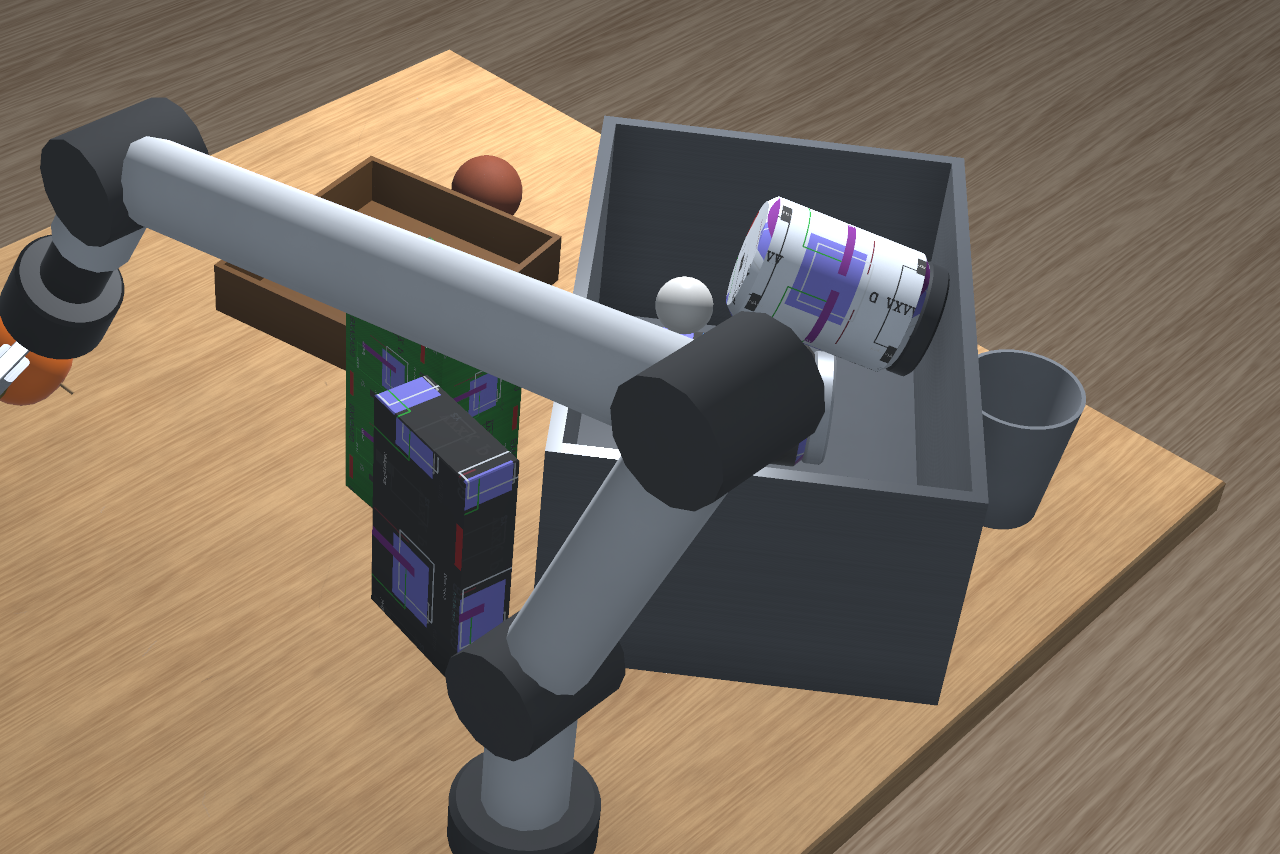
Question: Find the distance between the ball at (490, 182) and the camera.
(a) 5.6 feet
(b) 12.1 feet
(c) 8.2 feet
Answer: a

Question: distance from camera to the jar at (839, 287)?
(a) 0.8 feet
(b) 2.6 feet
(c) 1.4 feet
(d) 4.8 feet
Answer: d

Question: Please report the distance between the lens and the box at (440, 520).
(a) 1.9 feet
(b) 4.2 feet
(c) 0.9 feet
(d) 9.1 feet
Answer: b

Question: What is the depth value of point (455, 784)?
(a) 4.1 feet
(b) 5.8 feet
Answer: a

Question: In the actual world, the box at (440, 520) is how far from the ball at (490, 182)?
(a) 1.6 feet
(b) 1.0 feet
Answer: a

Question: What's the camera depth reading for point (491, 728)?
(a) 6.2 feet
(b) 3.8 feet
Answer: b

